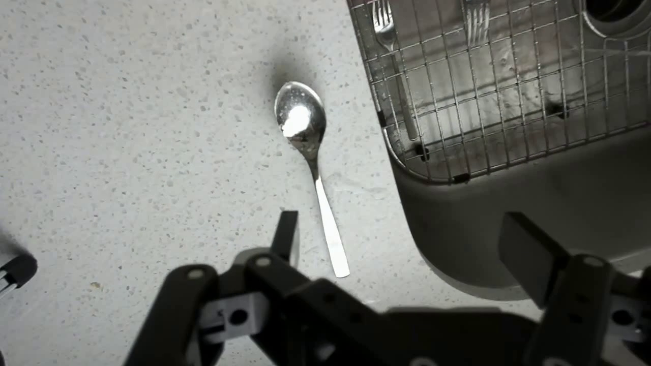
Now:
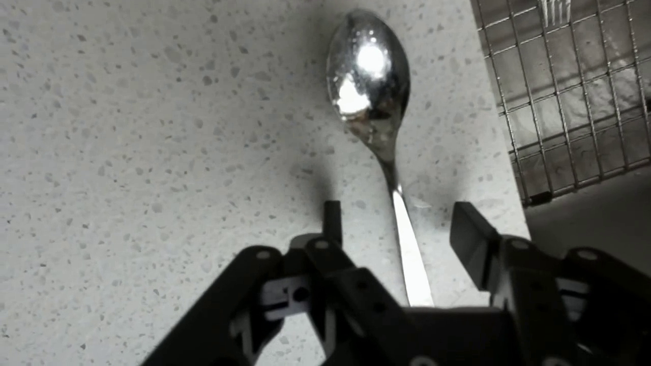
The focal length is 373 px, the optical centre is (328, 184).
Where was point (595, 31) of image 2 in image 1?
[509, 50]
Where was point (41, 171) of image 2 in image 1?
[96, 159]
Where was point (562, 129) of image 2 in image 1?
[480, 125]
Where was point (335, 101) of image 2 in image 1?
[281, 127]
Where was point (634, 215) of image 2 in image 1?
[523, 195]
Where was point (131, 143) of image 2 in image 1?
[154, 144]
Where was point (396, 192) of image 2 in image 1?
[318, 181]
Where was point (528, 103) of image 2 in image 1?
[454, 104]
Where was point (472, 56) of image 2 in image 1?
[366, 102]
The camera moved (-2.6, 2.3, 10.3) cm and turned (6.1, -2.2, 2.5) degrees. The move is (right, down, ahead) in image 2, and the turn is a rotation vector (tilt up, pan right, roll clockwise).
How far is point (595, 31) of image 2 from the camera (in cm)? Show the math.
In image 1: (509, 50)
Lens distortion: small
Corrected for the turn = (509, 50) rotated by (-6.1, 2.2, -2.5) degrees = (516, 83)
Parallax in x = 516 - 595 = -79 px
Pixels from centre = 516 - 328 = 188 px
Depth = (focal length * move right - pixels from centre * move ahead) / parallax = (373 * (-2.6) - 188 * 10.3) / (-79) = (-969.8 - 1936.4) / (-79) = -2906.2 / (-79) = 36.8 cm
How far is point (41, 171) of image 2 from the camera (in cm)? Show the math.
In image 1: (96, 159)
Lens distortion: small
Corrected for the turn = (96, 159) rotated by (-6.1, 2.2, -2.5) degrees = (115, 208)
Parallax in x = 115 - 41 = 74 px
Pixels from centre = 115 - 328 = -213 px
Depth = (focal length * move right - pixels from centre * move ahead) / parallax = (373 * (-2.6) - (-213) * 10.3) / 74 = (-969.8 - (-2193.9)) / 74 = 1224.1 / 74 = 16.5 cm
